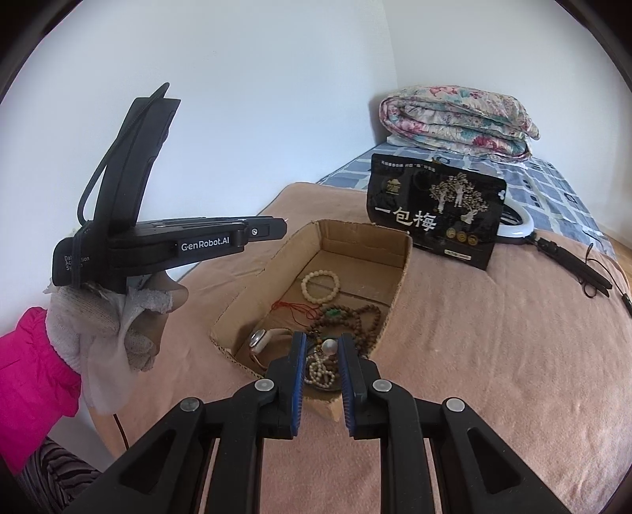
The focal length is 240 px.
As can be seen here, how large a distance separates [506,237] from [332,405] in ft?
1.379

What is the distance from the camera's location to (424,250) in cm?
39.3

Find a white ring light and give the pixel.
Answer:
[521, 223]

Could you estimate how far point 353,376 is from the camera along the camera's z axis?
0.260ft

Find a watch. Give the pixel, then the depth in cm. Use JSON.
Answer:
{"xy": [262, 341], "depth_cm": 27.6}

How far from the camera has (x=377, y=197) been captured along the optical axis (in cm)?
40.2

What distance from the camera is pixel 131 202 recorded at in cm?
9.7

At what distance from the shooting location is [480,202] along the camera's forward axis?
29.8 centimetres

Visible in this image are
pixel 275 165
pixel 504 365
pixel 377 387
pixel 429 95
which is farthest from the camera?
pixel 429 95

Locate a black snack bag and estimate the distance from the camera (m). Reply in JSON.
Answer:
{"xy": [435, 210], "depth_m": 0.352}

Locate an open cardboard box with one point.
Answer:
[404,253]

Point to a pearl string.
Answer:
(319, 371)

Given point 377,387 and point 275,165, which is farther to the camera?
point 275,165

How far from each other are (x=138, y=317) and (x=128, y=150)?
0.103 m

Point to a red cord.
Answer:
[296,308]

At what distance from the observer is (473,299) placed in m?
0.297

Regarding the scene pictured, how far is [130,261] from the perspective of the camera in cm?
9.2

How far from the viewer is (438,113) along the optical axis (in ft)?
2.575

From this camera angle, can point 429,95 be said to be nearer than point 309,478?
No

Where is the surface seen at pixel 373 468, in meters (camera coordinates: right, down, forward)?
(0.053, 0.184, 0.172)

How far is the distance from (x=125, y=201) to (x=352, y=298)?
0.960ft

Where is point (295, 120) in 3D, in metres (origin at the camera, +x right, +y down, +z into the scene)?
(-0.062, -0.439, 0.593)

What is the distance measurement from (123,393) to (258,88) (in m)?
0.635
